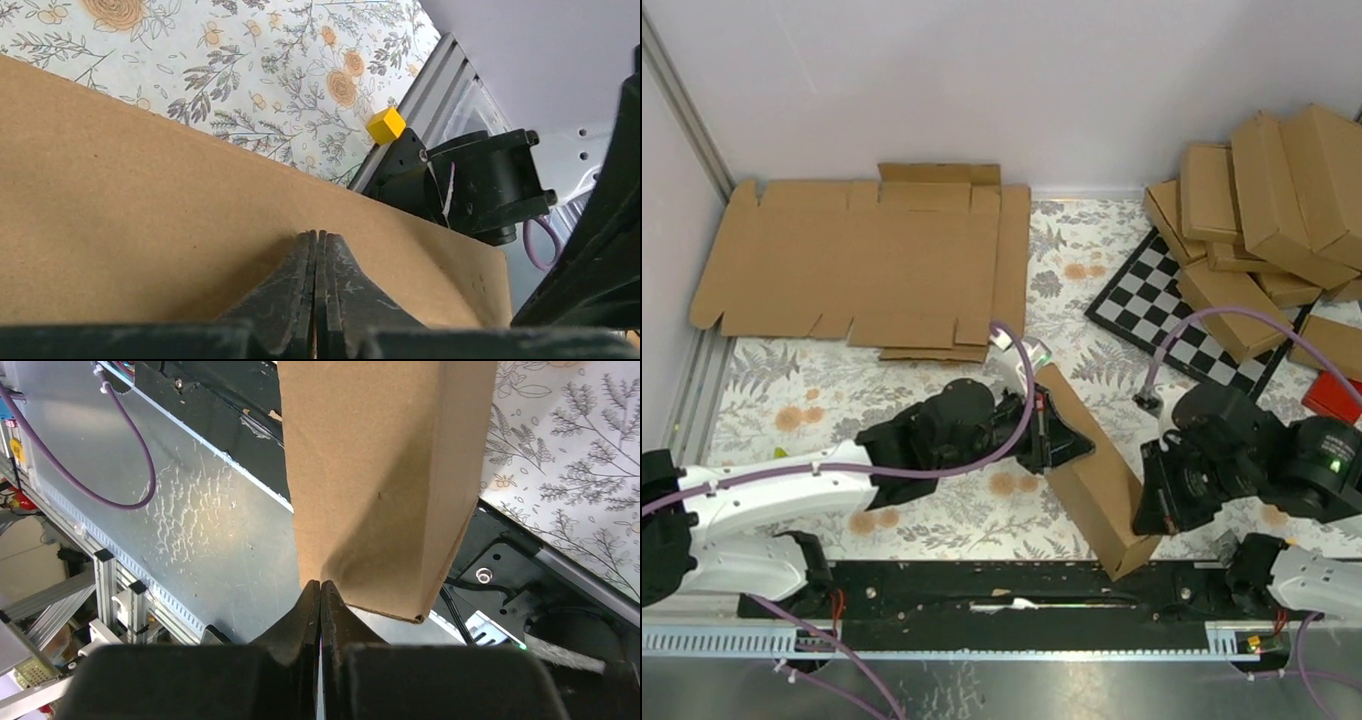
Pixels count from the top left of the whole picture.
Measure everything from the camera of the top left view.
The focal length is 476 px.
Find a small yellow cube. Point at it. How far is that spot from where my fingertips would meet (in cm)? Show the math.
Where the fingertips would meet: pixel (321, 244), depth: about 14.9 cm
Small yellow cube: pixel (386, 124), depth: about 46.6 cm
Forward = object depth - fingertip depth = 46.6 - 14.9 = 31.7 cm
Right of the fingertips: about 5.9 cm
Down from the fingertips: about -7.7 cm
Distance = sqrt(forward^2 + right^2 + down^2) = sqrt(31.7^2 + 5.9^2 + (-7.7)^2) = 33.2 cm
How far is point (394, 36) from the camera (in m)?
0.559
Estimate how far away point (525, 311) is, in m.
0.201
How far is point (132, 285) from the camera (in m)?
0.111
